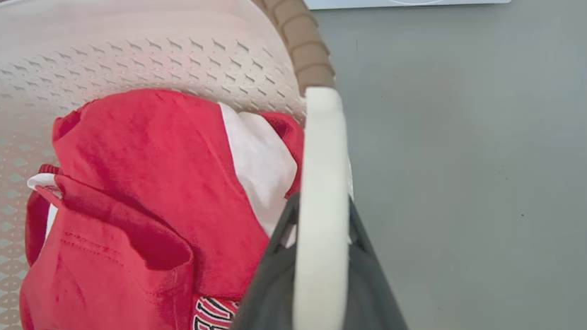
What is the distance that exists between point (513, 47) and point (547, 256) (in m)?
0.237

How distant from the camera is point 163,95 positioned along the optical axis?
221 mm

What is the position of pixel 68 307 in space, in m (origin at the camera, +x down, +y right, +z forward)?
(0.092, -0.145, 0.226)

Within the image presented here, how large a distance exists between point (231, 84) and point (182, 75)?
1.27 inches

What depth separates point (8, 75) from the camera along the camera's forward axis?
229mm

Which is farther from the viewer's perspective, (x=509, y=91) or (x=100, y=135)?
(x=509, y=91)

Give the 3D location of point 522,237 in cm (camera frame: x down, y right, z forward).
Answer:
(7.6, 24.3, 34.7)

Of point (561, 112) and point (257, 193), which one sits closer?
point (257, 193)

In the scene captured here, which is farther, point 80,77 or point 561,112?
point 561,112

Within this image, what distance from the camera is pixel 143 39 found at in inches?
7.66

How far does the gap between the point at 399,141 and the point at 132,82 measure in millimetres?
282

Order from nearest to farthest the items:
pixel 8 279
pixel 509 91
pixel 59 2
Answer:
1. pixel 59 2
2. pixel 8 279
3. pixel 509 91

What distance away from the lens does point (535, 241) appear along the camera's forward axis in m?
0.342

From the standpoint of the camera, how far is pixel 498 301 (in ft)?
1.133

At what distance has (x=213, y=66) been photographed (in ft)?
0.653

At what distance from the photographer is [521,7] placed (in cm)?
38.5

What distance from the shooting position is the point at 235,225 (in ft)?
0.655

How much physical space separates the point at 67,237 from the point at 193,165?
0.099 metres

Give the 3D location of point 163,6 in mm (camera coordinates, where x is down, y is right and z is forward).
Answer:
(-77, -63, 169)

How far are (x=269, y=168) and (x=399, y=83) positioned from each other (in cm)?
27.6

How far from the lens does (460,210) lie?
37.6cm

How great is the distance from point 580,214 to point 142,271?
0.401 meters

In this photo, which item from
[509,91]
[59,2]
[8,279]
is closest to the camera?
[59,2]
